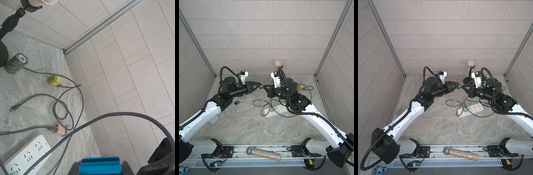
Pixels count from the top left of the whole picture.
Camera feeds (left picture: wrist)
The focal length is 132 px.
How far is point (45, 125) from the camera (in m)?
0.475
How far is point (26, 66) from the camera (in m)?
0.501
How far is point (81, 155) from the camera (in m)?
0.578
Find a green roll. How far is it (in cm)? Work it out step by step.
Pixel: (16, 63)
Edge pixels: (7, 72), (25, 55)
Apparent span = sqrt((25 - 7)^2 + (72 - 55)^2) = 25 px
Actual span: about 7.5 cm
Depth = focal length * actual span / apparent span = 132 * 7.5 / 25 = 39.6 cm
